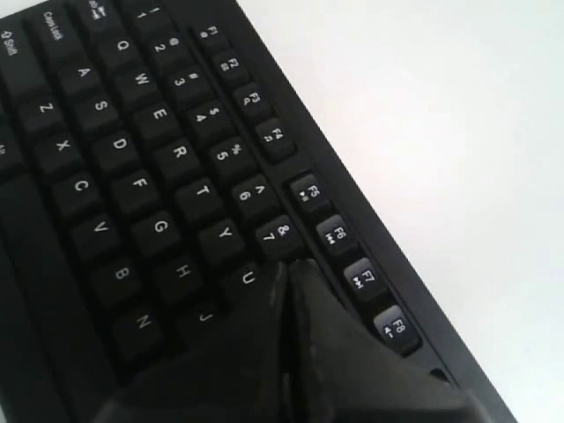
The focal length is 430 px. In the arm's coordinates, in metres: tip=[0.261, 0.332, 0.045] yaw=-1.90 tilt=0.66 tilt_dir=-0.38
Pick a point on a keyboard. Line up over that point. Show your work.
Keyboard: at (167, 165)
Going straight down, the gripper lands at: (279, 317)
Gap right in the image ≈ -0.044 m
Gap up in the image ≈ 0.056 m
Image right, in the arm's axes = (cos(yaw), sin(yaw)) = (cos(-1.90), sin(-1.90)) = (-0.323, -0.946)
Image up, in the arm's axes = (-sin(yaw), cos(yaw)) = (0.946, -0.323)
Move = gap right * image right + gap up * image up = -0.044 * (-0.323, -0.946) + 0.056 * (0.946, -0.323) = (0.067, 0.024) m
New position = tip + move = (0.261, 0.332) + (0.067, 0.024) = (0.328, 0.356) m
Distance to move = sqrt(0.067^2 + 0.024^2) = 0.071 m
Already lined up (within 0.02 m)? 0.071 >= 0.02, so no
